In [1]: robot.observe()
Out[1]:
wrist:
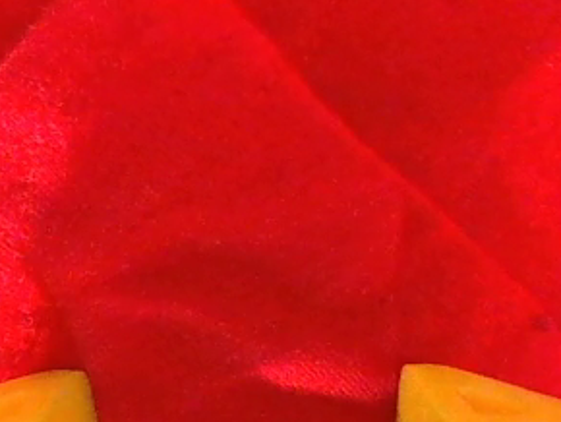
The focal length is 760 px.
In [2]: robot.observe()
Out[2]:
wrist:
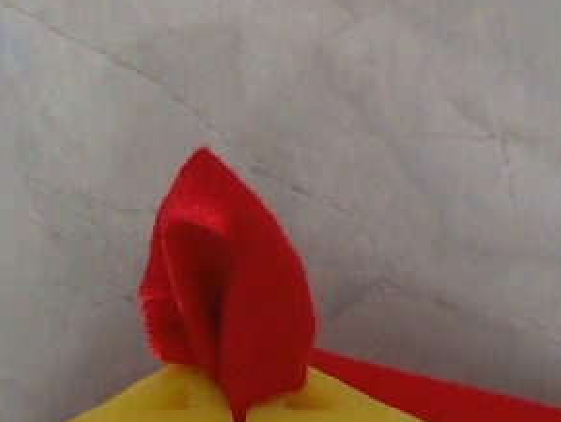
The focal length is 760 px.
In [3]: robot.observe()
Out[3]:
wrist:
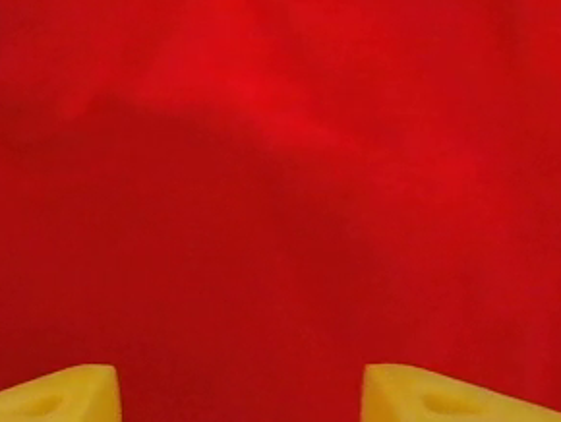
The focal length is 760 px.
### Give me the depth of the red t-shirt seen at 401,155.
About 17.8 centimeters

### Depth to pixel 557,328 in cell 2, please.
About 17.6 centimeters

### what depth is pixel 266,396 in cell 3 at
About 16.0 centimeters

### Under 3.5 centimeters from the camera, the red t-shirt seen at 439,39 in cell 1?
No

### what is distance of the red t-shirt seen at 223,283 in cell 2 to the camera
About 8.6 centimeters

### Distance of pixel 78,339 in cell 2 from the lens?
About 16.1 centimeters

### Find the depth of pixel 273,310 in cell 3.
About 16.3 centimeters

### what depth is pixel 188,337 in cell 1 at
About 9.0 centimeters

